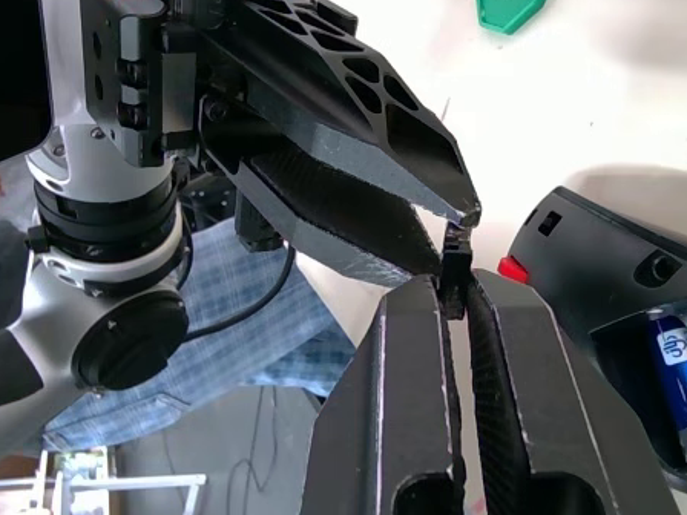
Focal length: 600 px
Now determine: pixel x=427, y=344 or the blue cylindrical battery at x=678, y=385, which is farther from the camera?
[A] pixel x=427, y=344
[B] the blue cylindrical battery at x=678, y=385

B

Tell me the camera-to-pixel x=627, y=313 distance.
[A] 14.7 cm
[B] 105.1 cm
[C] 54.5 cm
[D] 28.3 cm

A

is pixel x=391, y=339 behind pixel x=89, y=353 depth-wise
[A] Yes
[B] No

B

